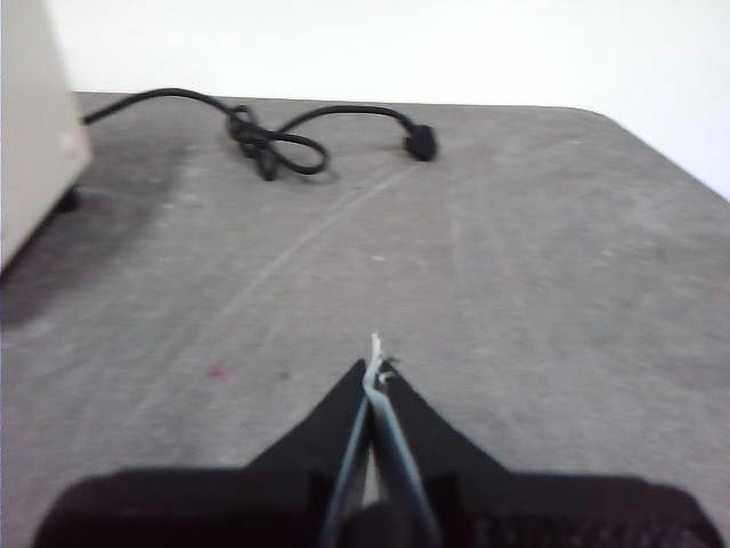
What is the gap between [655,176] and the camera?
55.4 centimetres

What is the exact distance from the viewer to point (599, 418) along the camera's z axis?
27.3cm

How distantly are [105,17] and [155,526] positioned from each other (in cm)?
74.6

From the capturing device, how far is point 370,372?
11.6 centimetres

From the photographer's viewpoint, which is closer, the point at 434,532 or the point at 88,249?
the point at 434,532

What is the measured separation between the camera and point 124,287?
33.9 cm

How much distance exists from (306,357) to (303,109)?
46.9 cm

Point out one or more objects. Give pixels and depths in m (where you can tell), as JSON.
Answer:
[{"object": "cord", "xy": [274, 143]}, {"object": "oven", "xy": [35, 126], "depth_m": 0.336}]

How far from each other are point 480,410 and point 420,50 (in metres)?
0.559

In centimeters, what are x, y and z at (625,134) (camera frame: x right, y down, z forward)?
(32.5, -17.9, 66.9)

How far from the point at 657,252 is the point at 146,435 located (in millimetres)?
392

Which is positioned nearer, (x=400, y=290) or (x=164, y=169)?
(x=400, y=290)

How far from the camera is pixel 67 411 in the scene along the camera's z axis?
255mm

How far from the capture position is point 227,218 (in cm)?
42.5

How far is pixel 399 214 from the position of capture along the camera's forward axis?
0.449 metres

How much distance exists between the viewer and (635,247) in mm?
425

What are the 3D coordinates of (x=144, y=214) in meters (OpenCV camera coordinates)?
(-0.187, -0.048, 0.421)

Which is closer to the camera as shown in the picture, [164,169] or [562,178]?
[164,169]
